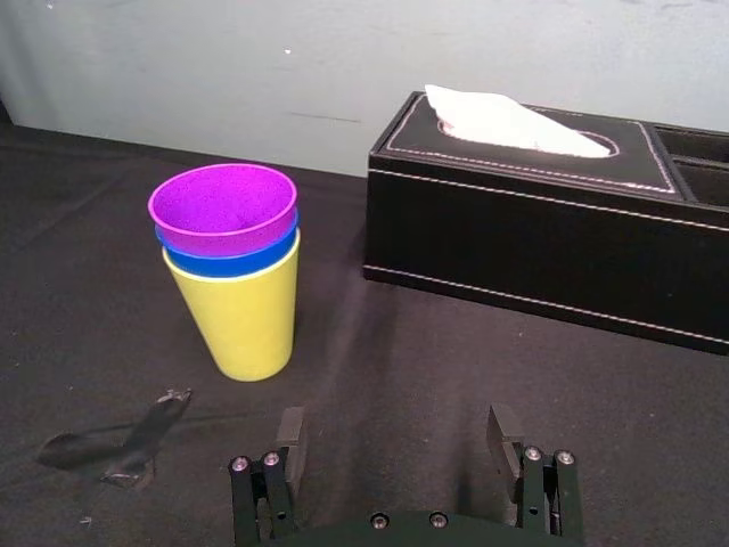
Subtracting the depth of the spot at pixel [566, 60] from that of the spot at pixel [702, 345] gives -27.4 cm.
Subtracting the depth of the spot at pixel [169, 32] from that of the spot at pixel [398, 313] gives -37.2 cm.
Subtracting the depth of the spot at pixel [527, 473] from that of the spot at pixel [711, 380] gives 11.6 cm.
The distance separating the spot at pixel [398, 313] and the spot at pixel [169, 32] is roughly 63.0 cm.
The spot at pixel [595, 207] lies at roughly 24.0 cm from the camera.
